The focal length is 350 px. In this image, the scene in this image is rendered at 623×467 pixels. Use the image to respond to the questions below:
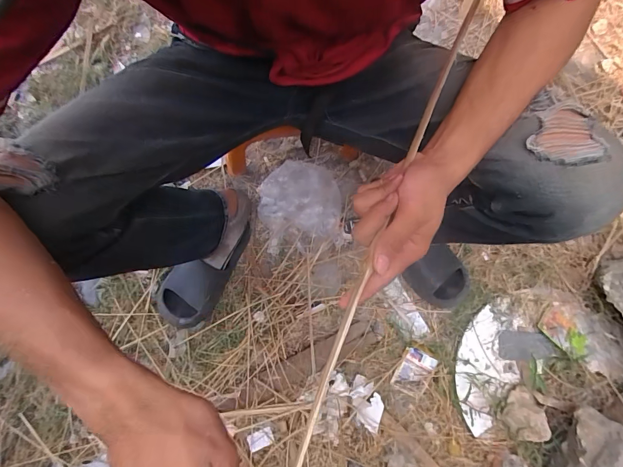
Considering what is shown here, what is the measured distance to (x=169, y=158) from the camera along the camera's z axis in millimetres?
429

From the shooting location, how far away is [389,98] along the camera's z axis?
19.16 inches

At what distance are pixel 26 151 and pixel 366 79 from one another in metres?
0.420

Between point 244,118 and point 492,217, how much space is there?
13.99 inches

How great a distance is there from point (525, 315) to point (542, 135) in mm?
553

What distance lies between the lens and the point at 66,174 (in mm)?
346

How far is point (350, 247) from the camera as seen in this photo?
82.6 centimetres

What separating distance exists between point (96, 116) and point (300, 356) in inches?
22.36

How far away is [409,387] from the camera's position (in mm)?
752

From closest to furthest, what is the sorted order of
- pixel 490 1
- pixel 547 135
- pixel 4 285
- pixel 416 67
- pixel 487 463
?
1. pixel 4 285
2. pixel 547 135
3. pixel 416 67
4. pixel 487 463
5. pixel 490 1

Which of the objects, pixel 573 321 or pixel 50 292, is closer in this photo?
pixel 50 292

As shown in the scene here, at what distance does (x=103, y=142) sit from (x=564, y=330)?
905 millimetres

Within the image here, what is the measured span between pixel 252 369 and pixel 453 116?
1.979 feet

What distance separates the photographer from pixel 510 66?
0.341m

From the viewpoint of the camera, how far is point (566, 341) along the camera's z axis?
73.8cm

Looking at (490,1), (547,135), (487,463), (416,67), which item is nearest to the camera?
(547,135)

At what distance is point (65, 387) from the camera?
0.833 ft

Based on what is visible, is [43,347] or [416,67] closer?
[43,347]

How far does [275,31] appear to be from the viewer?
0.384m

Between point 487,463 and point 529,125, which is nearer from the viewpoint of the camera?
point 529,125

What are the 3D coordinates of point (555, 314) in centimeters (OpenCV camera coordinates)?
(53.1, 17.7, 76.2)

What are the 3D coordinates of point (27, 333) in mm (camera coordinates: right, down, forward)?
(-206, 73, 255)

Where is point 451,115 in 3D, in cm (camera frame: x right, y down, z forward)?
(14.3, -12.1, 35.9)
